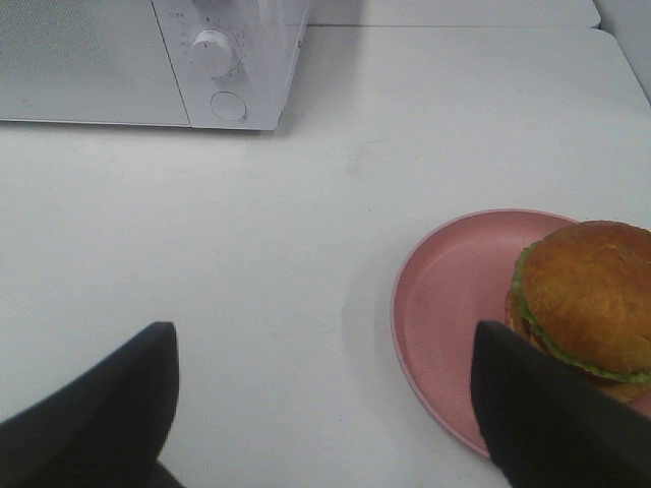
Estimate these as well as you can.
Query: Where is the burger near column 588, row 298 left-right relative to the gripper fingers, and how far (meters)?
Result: That's 0.155 m to the right.
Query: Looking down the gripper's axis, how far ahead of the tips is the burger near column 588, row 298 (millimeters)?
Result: Around 157 mm forward.
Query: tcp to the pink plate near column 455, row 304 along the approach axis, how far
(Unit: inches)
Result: Around 9.8 in forward.
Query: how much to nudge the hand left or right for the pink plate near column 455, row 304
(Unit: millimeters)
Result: 107 mm to the right or so.
